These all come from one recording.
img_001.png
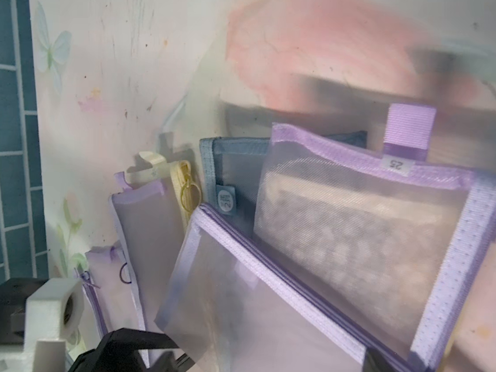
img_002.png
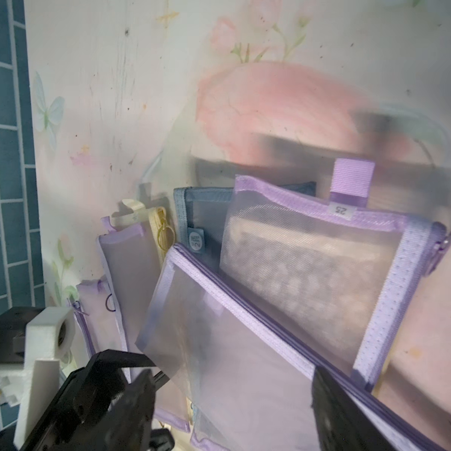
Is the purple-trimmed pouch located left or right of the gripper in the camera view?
Right

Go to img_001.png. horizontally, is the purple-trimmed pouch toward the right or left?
Right

